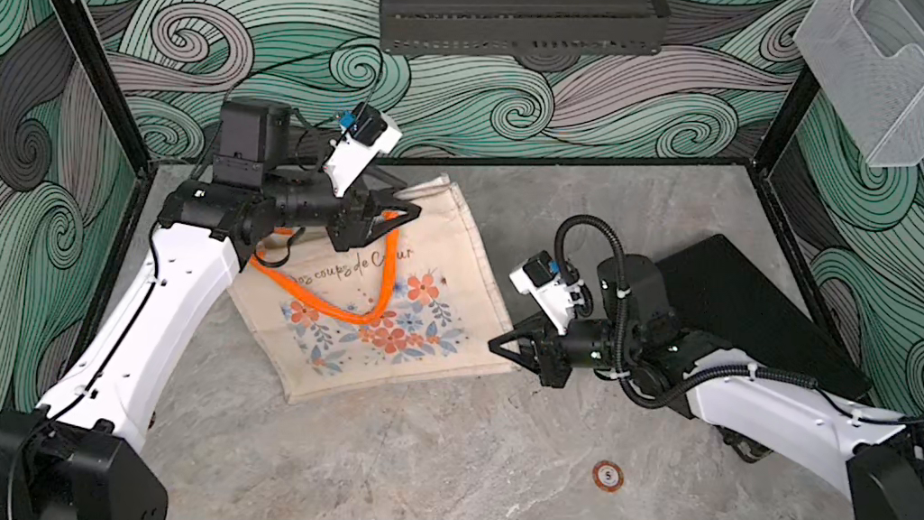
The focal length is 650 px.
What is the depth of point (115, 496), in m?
0.418
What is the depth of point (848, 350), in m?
1.036
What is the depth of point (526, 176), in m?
1.214
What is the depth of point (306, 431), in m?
0.906
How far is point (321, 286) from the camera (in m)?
0.827
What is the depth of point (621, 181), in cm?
121.6
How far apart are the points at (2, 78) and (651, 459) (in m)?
1.008
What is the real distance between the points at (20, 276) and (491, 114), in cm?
80.0
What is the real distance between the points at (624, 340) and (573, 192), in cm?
55.0
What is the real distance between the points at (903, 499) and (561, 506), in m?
0.475
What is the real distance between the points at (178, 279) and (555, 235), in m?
0.390
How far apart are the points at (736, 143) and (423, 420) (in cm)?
81.8
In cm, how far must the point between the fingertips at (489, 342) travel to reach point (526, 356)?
5.0
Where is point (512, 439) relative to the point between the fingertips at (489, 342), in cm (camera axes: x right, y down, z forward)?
3.8, 14.6, 7.1
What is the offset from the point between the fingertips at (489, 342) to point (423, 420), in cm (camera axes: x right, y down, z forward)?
-8.4, 12.7, 9.2
